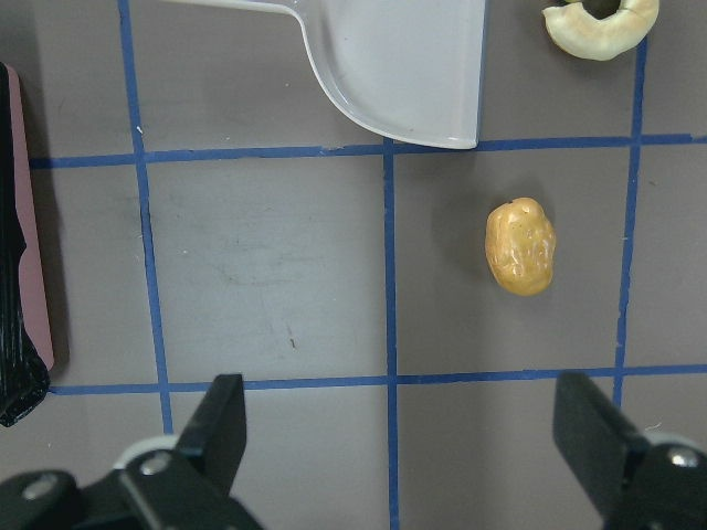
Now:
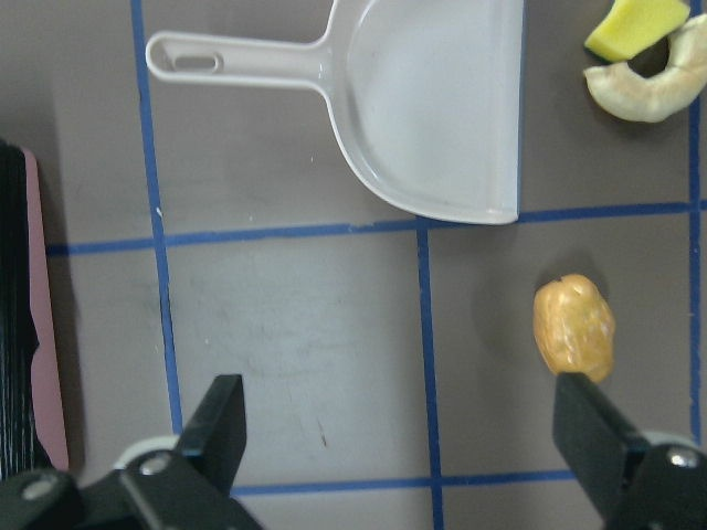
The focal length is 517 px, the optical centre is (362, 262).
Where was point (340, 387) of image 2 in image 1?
[310, 297]
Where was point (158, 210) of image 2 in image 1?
[139, 128]
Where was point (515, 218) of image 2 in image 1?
[474, 145]
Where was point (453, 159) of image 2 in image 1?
[419, 87]
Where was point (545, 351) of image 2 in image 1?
[493, 264]
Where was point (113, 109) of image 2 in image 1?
[93, 25]
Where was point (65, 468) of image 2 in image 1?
[51, 363]
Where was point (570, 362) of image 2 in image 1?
[515, 274]
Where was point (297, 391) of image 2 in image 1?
[270, 300]
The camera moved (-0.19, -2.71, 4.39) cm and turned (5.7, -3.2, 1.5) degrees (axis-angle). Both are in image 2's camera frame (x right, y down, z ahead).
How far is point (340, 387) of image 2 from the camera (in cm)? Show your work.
Match in image 1: (310, 297)
Lens distortion: small
Corrected for the turn = (310, 297) rotated by (-5.7, 3.2, -1.5) degrees = (340, 350)
Disparity in y = 350 - 387 = -37 px
Pixels from centre = 350 - 262 = 88 px
Depth = (focal length * move down - pixels from centre * move ahead) / disparity = (517 * (-2.71) - 88 * 4.39) / (-37) = (-1401.07 - 386.32) / (-37) = -1787.39 / (-37) = 48.3 cm
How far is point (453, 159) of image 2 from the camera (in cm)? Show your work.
Match in image 1: (419, 87)
Lens distortion: small
Corrected for the turn = (419, 87) rotated by (-5.7, 3.2, -1.5) degrees = (443, 140)
Disparity in y = 140 - 159 = -19 px
Pixels from centre = 140 - 262 = -122 px
Depth = (focal length * move down - pixels from centre * move ahead) / disparity = (517 * (-2.71) - (-122) * 4.39) / (-19) = (-1401.07 - (-535.58)) / (-19) = -865.49 / (-19) = 45.6 cm
